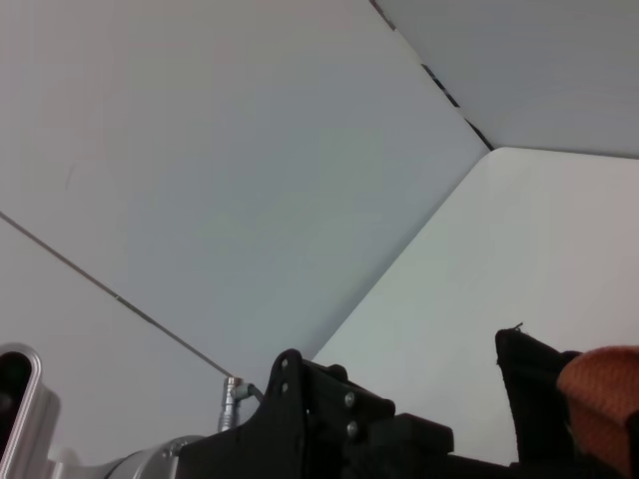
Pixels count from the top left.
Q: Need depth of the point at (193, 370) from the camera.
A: The camera is 26.1 inches from the point at (193, 370).
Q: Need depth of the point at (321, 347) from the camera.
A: The camera is 28.7 inches from the point at (321, 347).
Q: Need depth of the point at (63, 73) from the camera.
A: The camera is 22.0 inches from the point at (63, 73).
